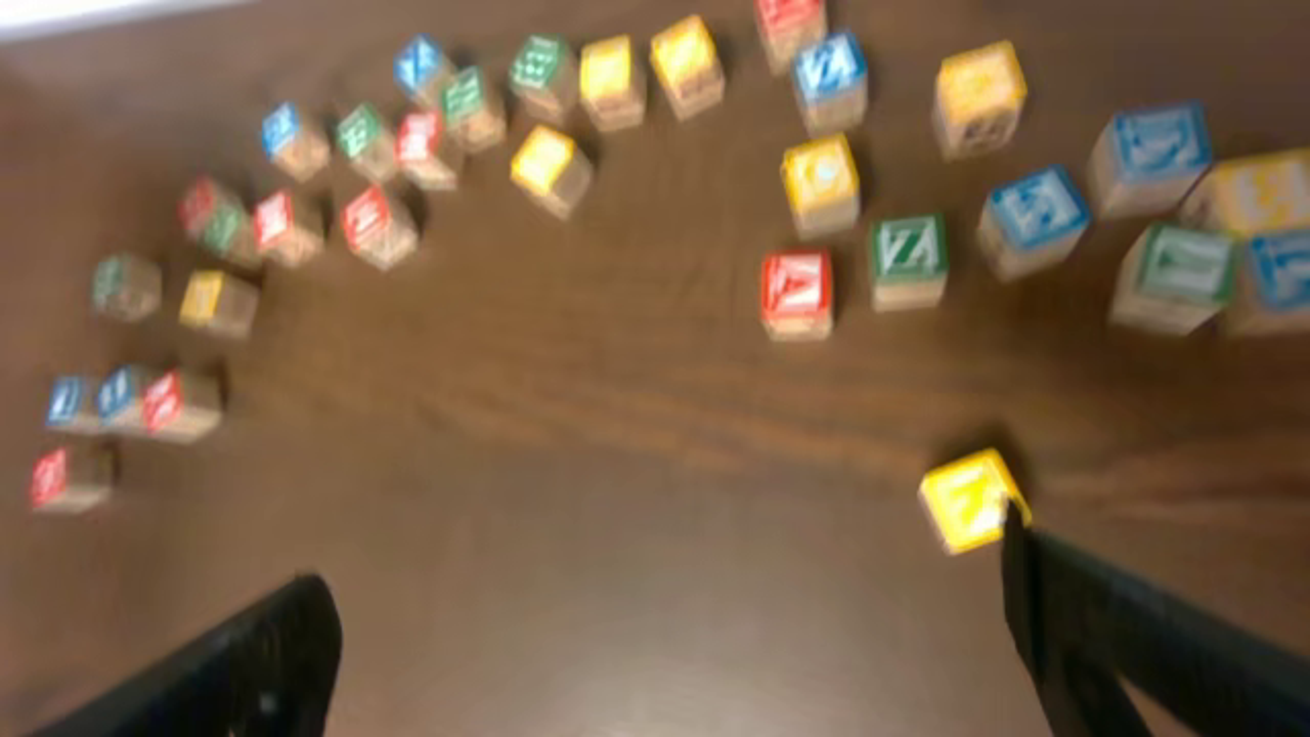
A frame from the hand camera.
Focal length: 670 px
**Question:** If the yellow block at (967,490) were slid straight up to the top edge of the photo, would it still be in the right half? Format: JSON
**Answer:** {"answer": "yes"}

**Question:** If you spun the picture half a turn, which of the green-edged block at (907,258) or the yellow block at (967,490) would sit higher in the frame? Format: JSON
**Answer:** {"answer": "the yellow block"}

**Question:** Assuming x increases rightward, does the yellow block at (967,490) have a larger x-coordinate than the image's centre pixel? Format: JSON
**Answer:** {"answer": "yes"}

